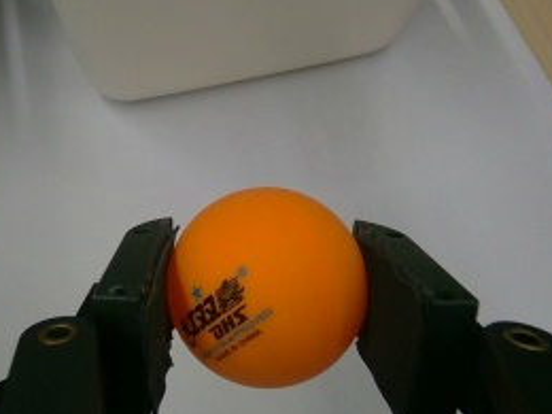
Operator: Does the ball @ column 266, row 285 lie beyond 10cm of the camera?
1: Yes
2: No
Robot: 2
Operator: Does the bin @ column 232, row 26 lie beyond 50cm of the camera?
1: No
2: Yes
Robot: 1
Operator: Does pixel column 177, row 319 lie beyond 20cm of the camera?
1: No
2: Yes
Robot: 1
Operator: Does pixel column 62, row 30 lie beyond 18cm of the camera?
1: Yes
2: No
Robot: 1
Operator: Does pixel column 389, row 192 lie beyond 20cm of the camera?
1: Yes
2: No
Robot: 1
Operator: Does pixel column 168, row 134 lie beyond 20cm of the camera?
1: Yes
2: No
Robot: 1
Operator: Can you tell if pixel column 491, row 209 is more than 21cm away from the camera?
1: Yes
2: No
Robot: 1
